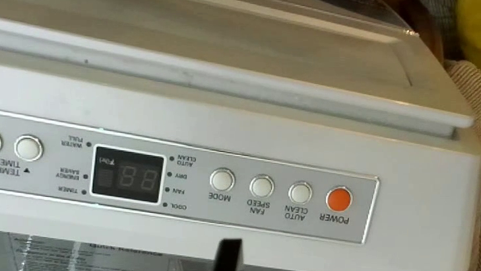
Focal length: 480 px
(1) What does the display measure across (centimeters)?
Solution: 4.1 centimeters
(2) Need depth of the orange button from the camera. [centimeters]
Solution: 32.2 centimeters
